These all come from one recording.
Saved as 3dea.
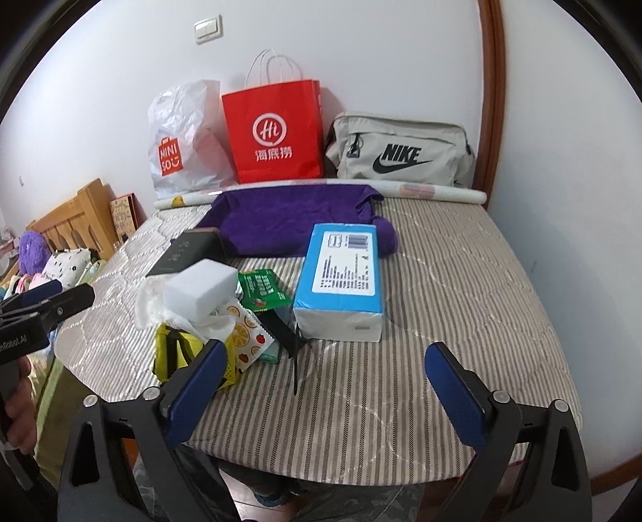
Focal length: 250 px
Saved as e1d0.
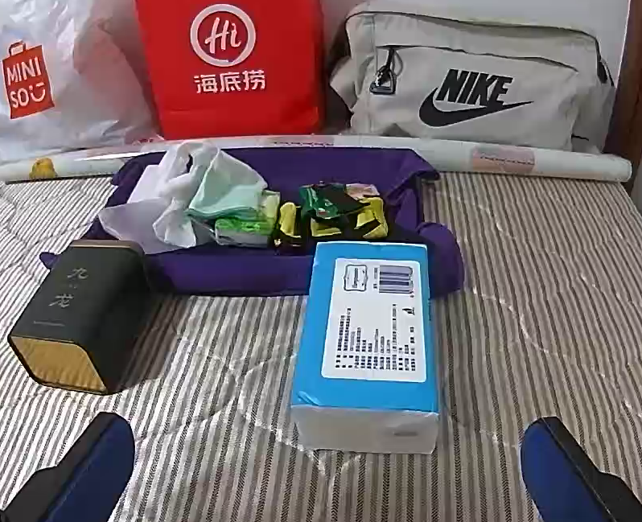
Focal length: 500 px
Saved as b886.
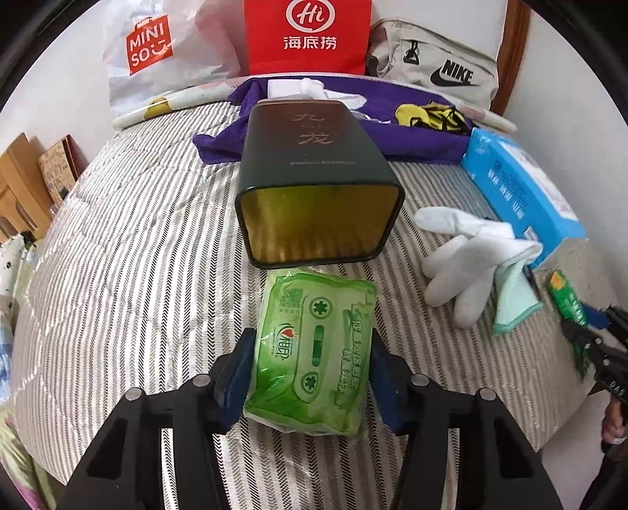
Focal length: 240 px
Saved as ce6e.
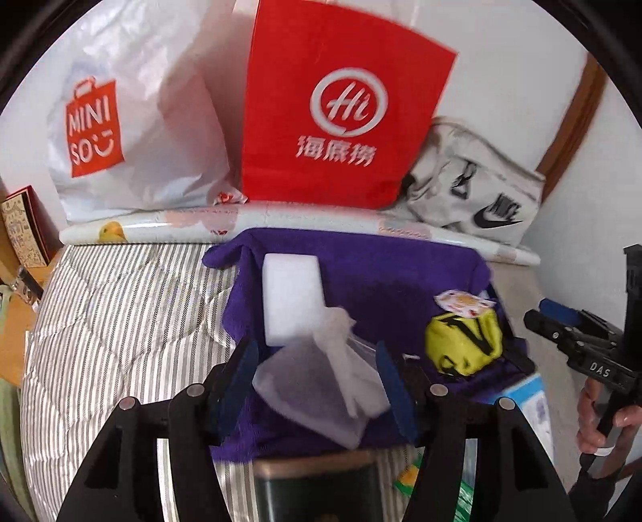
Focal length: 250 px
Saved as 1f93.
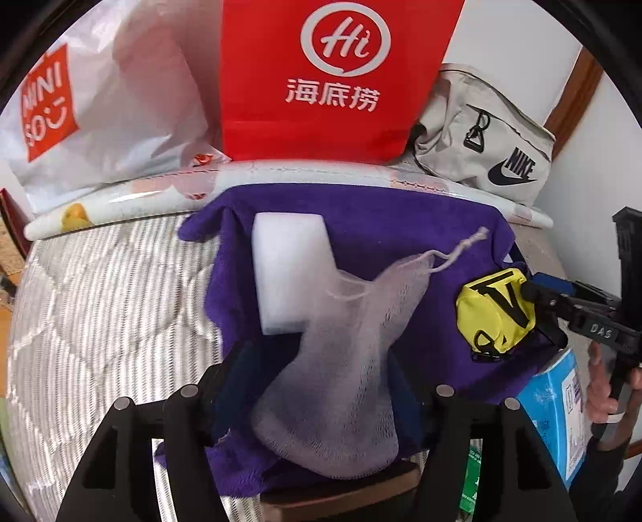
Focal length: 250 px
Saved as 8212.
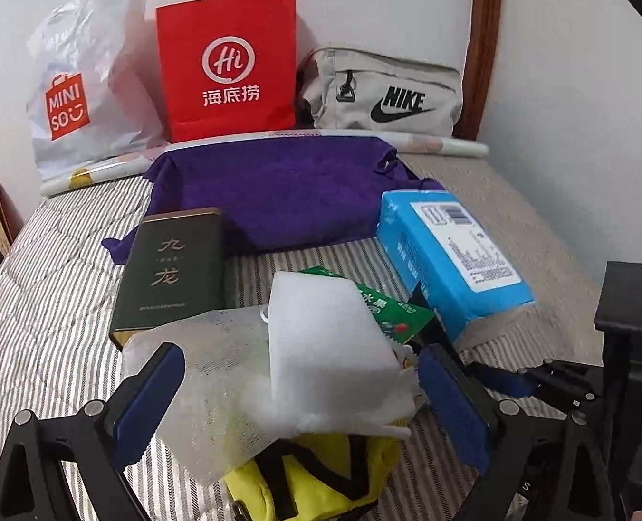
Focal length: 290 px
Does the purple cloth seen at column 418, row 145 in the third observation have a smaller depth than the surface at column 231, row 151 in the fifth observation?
yes
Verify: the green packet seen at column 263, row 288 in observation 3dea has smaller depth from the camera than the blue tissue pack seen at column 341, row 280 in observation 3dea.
no
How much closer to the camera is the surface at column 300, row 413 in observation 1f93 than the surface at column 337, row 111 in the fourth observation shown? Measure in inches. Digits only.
4.8
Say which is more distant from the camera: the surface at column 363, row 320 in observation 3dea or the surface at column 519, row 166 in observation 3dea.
surface at column 519, row 166 in observation 3dea
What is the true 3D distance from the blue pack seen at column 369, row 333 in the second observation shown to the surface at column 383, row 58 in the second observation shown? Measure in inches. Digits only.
16.0
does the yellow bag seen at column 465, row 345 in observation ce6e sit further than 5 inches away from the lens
yes
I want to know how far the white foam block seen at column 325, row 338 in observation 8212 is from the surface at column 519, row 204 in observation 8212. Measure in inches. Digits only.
19.9
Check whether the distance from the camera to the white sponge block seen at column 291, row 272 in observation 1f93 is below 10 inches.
yes
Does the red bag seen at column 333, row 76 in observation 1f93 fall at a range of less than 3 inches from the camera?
no
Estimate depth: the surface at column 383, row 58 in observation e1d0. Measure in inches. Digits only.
23.0
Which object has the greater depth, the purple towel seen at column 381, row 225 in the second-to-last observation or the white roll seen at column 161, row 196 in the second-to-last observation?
purple towel
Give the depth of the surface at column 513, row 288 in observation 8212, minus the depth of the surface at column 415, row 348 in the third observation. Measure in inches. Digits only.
3.0
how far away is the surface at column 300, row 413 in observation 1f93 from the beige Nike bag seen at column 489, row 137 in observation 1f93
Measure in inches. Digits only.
15.1
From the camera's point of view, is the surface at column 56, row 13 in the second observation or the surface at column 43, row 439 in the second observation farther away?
surface at column 56, row 13 in the second observation
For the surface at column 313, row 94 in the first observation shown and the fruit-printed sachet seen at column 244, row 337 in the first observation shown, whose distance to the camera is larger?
surface at column 313, row 94 in the first observation shown
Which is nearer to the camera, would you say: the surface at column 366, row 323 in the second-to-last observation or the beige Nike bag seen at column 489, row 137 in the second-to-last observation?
surface at column 366, row 323 in the second-to-last observation
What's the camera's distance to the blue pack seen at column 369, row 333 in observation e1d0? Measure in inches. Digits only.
12.6
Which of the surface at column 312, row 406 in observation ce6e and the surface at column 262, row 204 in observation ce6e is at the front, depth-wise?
surface at column 312, row 406 in observation ce6e
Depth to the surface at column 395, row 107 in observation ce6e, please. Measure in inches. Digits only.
8.9
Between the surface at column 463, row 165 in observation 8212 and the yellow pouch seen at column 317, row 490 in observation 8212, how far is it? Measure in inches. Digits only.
23.1
